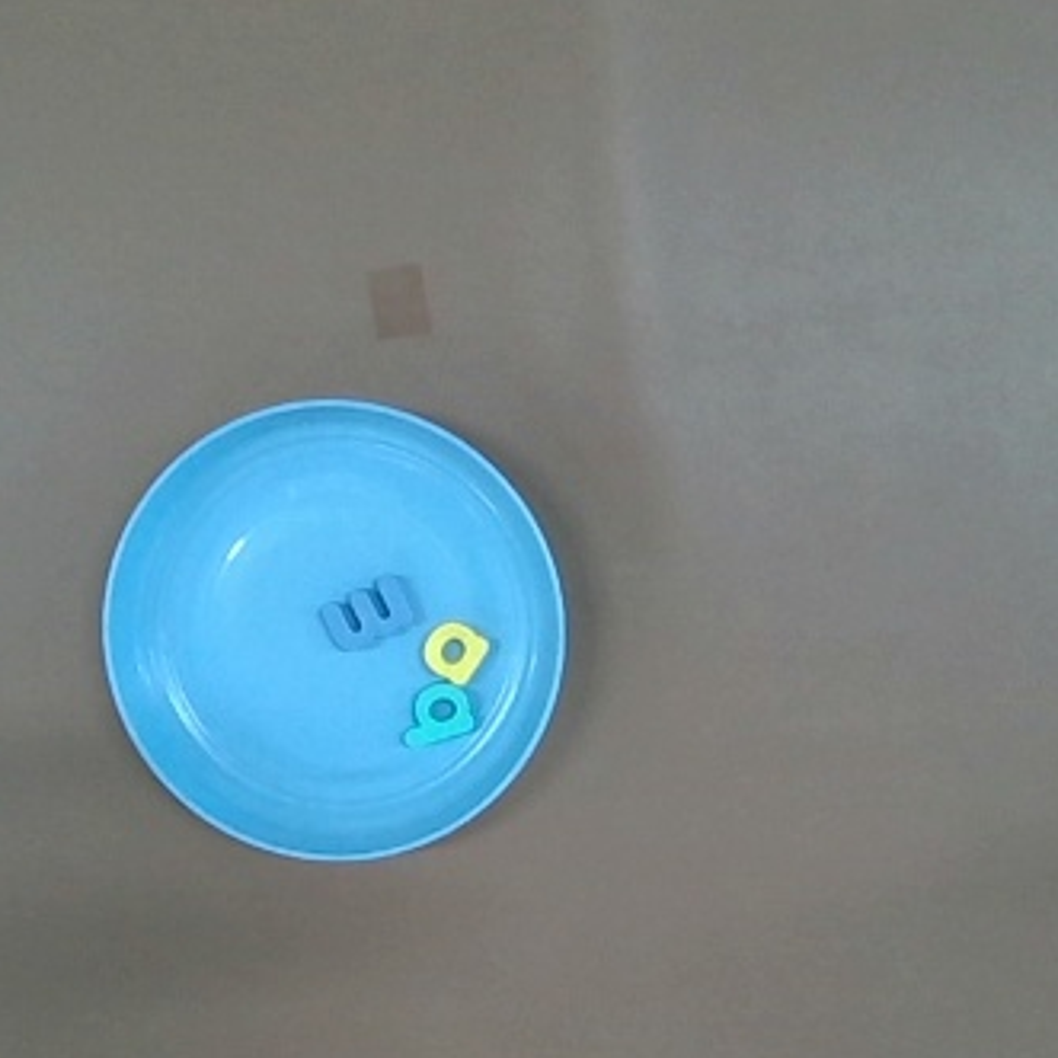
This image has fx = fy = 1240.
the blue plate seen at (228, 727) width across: 8 inches
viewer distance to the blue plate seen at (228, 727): 22 inches
